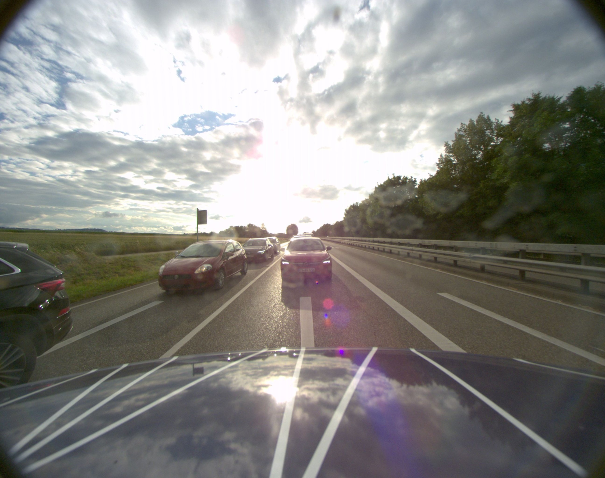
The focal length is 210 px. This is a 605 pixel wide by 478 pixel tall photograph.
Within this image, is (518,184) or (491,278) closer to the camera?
(491,278)

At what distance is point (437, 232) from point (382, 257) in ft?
66.6

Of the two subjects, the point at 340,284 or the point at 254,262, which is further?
the point at 254,262

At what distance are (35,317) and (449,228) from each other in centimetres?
3341

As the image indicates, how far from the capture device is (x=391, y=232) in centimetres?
4698

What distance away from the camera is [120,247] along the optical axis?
17.7 metres

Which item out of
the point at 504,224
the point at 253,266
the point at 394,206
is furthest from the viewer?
the point at 394,206

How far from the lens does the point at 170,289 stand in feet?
17.7

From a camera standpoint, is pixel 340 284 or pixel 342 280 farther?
pixel 342 280

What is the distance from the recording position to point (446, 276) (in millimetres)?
7946

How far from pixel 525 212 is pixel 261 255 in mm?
20840

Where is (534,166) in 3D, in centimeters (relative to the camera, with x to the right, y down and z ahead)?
(1585, -514, 1457)

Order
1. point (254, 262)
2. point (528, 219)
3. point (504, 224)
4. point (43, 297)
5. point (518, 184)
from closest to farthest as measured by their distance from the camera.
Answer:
point (43, 297), point (254, 262), point (518, 184), point (528, 219), point (504, 224)

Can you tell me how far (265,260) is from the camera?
12738mm

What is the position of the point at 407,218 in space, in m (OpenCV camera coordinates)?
(18.30, -3.99, 37.37)

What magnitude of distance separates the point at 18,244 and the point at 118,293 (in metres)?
14.7

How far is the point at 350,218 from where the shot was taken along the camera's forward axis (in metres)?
75.3

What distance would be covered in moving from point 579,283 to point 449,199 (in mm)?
22194

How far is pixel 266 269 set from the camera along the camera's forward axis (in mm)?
10649

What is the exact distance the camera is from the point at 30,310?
2.27m

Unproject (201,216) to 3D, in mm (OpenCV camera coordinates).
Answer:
(-7214, -1766, 15026)

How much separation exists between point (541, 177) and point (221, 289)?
20911mm

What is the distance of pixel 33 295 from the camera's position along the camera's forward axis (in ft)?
7.67
